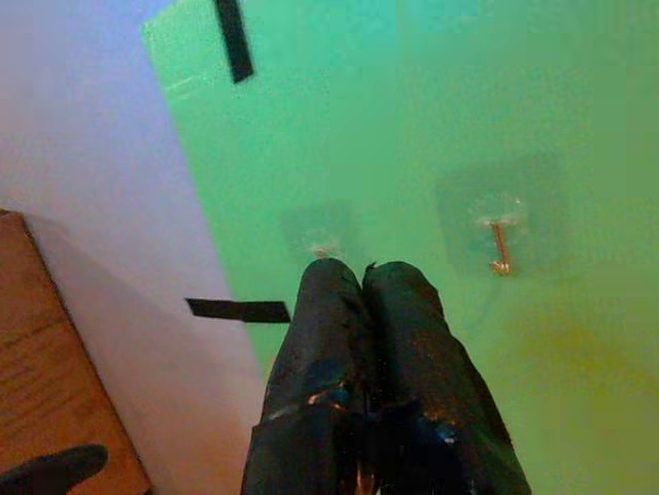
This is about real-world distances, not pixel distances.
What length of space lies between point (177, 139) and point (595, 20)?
0.776 ft

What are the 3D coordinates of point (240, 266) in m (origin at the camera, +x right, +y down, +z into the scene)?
(-0.061, 0.017, 0.288)

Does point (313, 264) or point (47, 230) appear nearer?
point (313, 264)

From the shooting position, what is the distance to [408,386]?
6.3 cm

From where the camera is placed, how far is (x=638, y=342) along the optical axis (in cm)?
16.8

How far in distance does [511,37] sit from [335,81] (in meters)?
0.079

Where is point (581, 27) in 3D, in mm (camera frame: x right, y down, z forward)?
(85, -73, 142)

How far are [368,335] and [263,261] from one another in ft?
0.677

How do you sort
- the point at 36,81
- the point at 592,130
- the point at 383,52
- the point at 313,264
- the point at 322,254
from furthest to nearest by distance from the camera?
the point at 36,81 > the point at 322,254 > the point at 383,52 > the point at 592,130 > the point at 313,264

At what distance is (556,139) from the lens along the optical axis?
15.8 cm

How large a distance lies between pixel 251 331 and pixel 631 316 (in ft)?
0.757

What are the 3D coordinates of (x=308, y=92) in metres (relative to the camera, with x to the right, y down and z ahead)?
(-0.011, -0.075, 0.209)

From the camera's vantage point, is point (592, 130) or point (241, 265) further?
point (241, 265)

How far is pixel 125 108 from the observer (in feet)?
0.997

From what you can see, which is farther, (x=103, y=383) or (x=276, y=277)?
(x=103, y=383)

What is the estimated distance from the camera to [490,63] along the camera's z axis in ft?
0.525

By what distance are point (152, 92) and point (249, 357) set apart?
0.661 ft

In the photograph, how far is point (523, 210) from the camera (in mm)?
174

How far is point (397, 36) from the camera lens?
0.175 meters

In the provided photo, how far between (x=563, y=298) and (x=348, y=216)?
0.106 meters

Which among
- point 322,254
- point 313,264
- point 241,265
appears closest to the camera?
point 313,264

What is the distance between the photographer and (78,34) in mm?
309

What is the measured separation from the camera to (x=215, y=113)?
24.9 cm
